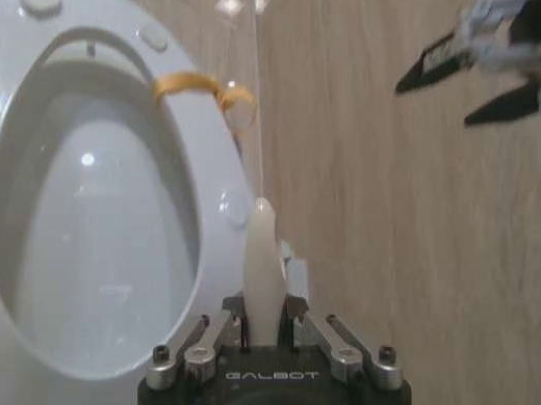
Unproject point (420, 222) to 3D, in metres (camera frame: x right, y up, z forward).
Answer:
(0.258, -0.026, 0.603)

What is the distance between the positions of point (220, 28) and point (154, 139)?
1.786ft

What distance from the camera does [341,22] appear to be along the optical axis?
0.783 m

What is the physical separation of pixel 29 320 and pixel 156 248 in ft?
0.476

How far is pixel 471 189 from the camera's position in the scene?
0.540 metres

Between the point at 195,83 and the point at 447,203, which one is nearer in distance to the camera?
the point at 195,83

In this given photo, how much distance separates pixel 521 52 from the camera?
0.778 ft

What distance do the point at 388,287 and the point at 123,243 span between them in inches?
18.58

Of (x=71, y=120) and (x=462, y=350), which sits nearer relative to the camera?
(x=71, y=120)

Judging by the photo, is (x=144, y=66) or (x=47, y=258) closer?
(x=47, y=258)

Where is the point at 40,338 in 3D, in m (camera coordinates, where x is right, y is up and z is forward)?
(-0.239, -0.105, 0.333)

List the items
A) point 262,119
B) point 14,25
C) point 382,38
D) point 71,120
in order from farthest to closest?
1. point 262,119
2. point 382,38
3. point 71,120
4. point 14,25

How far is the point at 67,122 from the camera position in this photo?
40.7 centimetres

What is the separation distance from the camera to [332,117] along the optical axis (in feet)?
2.578

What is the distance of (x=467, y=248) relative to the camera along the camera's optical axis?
539 millimetres

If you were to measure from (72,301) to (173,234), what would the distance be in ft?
0.425

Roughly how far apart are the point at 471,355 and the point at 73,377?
0.534m

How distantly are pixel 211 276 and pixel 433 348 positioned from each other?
1.336ft

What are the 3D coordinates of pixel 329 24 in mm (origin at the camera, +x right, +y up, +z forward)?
(136, 318, 812)

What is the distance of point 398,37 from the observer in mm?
661

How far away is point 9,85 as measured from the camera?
0.323 m

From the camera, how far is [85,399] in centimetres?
29.7

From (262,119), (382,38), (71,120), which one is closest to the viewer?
(71,120)
